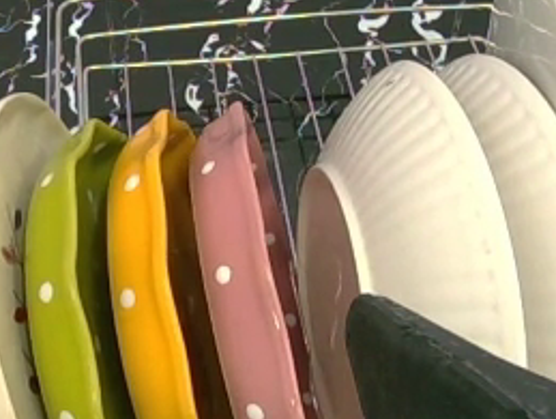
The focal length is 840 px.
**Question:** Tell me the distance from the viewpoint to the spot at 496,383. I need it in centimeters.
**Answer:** 10.6

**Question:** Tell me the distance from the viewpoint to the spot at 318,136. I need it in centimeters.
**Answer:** 57.6

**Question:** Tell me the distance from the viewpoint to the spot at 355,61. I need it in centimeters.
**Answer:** 62.4

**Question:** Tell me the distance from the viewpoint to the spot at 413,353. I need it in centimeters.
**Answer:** 12.5

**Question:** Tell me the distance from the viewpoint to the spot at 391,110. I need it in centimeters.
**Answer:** 33.2

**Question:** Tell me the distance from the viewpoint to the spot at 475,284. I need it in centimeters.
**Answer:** 28.4

